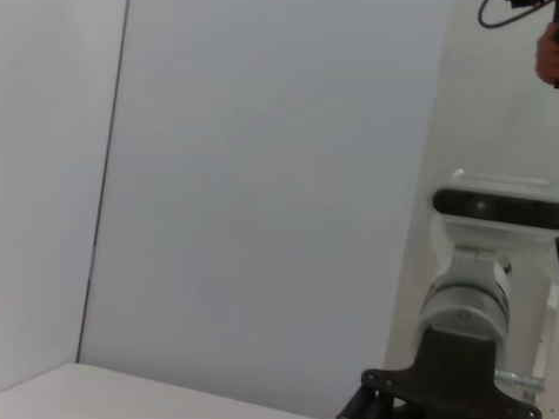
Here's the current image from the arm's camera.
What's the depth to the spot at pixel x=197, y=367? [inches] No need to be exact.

33

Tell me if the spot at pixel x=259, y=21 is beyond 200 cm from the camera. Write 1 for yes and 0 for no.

0

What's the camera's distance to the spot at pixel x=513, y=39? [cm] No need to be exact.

149

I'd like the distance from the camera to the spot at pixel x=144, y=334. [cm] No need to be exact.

84

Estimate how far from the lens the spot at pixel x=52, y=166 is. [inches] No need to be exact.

28

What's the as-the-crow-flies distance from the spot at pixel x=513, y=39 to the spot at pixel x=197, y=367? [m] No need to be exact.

1.02

